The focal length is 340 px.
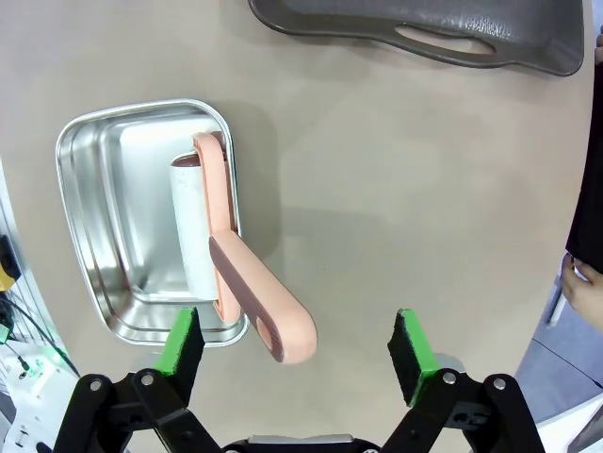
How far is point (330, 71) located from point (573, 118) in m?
0.25

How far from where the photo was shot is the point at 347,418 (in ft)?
1.30

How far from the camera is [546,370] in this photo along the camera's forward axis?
1.55 meters

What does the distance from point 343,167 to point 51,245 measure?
0.28 m

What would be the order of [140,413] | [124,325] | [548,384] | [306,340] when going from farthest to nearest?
[548,384]
[124,325]
[306,340]
[140,413]

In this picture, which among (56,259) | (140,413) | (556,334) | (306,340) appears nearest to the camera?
(140,413)

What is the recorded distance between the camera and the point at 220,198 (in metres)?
0.20

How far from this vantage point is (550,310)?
143.4cm

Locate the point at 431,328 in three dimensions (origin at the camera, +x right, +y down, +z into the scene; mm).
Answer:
(138, 102, 340)

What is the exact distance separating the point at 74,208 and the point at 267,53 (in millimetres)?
180

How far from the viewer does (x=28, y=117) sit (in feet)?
0.72

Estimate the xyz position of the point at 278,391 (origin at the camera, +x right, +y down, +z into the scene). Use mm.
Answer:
(-28, 181, 364)

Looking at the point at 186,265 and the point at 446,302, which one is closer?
the point at 186,265

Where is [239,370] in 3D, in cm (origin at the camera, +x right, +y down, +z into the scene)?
(-6.8, 14.8, 34.6)

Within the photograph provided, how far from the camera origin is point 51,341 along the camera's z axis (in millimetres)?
495

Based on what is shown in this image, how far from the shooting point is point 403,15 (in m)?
0.21

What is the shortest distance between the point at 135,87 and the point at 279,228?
164 mm

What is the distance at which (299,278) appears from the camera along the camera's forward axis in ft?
0.99

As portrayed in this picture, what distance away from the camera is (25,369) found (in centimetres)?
46.5

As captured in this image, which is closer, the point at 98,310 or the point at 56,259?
the point at 98,310

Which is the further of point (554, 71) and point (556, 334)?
point (556, 334)

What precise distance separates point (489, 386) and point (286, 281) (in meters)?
0.23

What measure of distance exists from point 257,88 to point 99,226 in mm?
167
